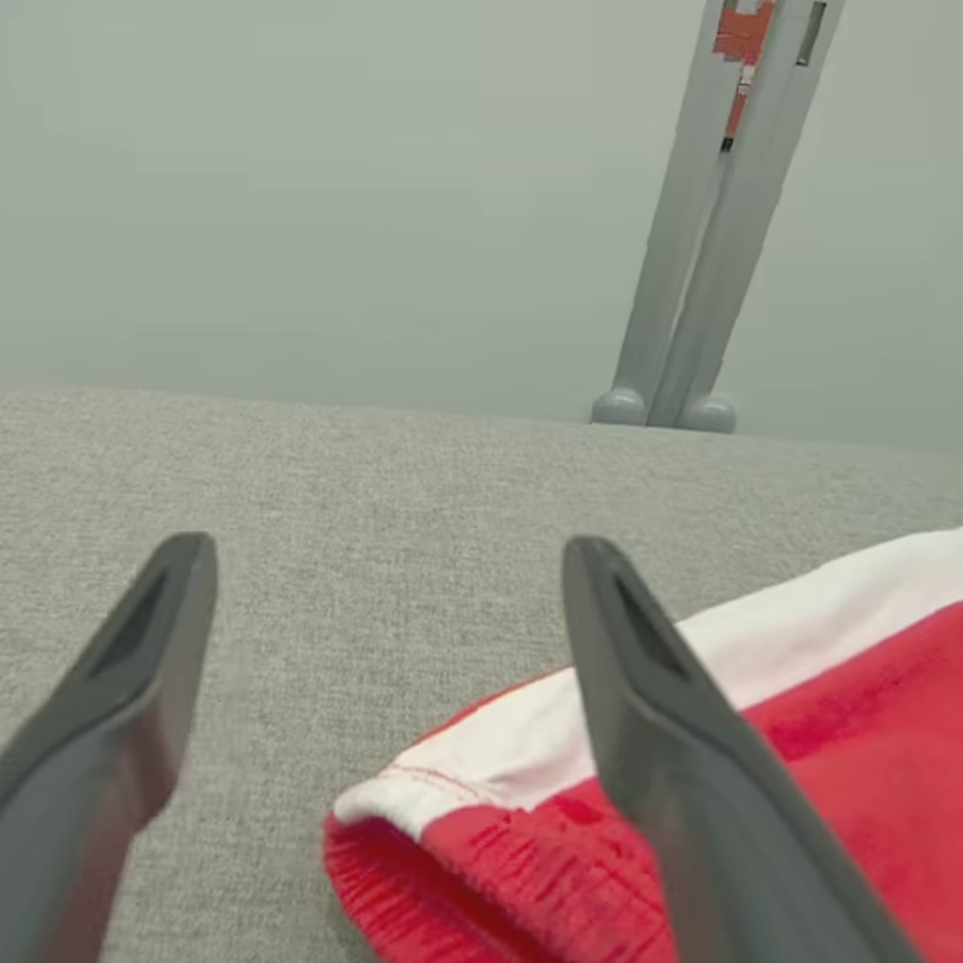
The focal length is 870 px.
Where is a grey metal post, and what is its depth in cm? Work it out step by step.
Pixel: (739, 170)
Opposite edges: (672, 146), (785, 177)
Span in pixels = √((785 - 672)² + (177 - 146)²) = 117 px
Physical span ≈ 7.8 cm
Distance from the camera = focal length · physical span / span in pixels = 870 · 7.8 / 117 = 58.0 cm
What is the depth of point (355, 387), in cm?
65.5
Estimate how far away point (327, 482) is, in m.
0.291
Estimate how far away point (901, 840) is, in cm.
16.3
